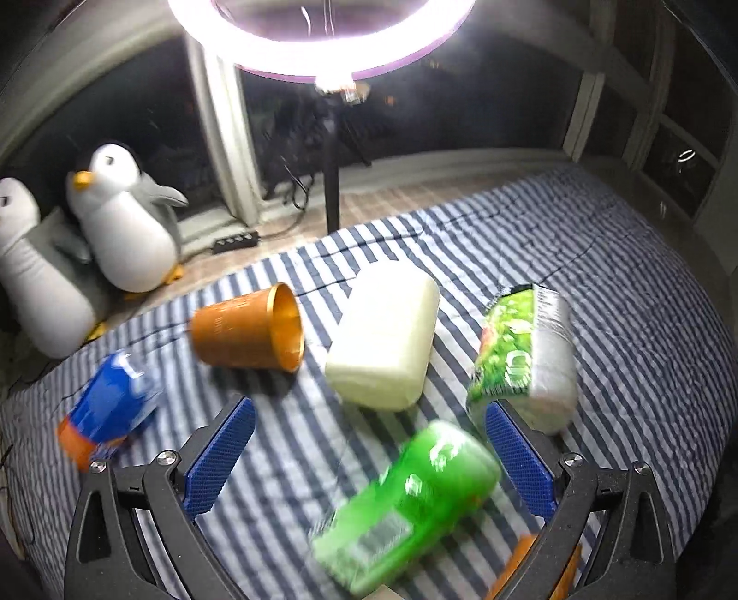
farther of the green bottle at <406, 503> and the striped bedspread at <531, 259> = striped bedspread
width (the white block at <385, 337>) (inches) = 2.8
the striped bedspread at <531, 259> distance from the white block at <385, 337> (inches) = 10.3
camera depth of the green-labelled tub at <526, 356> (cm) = 16.6
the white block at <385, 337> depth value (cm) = 18.7
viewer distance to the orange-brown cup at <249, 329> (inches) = 7.7
